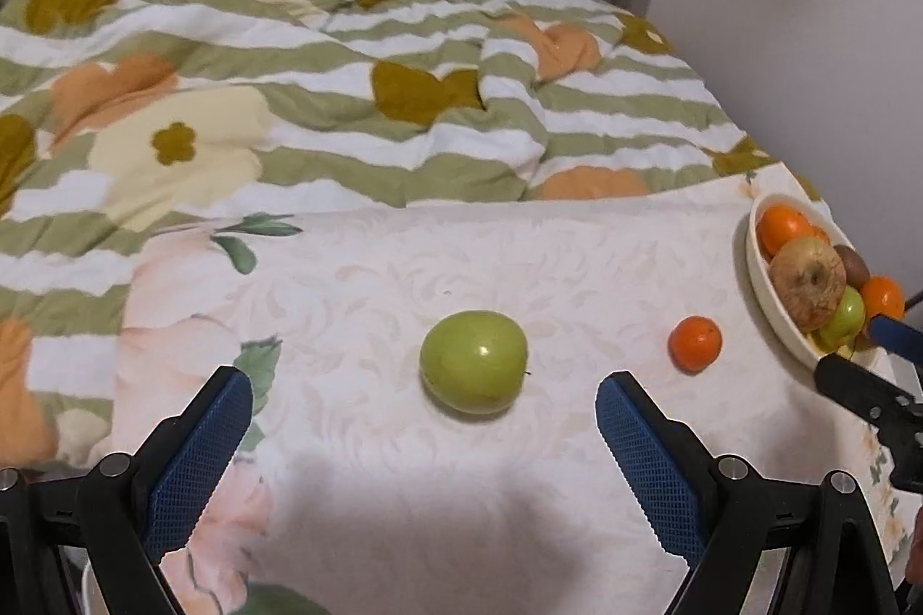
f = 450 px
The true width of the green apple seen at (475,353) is 5 cm.
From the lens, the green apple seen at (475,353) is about 20 cm away.
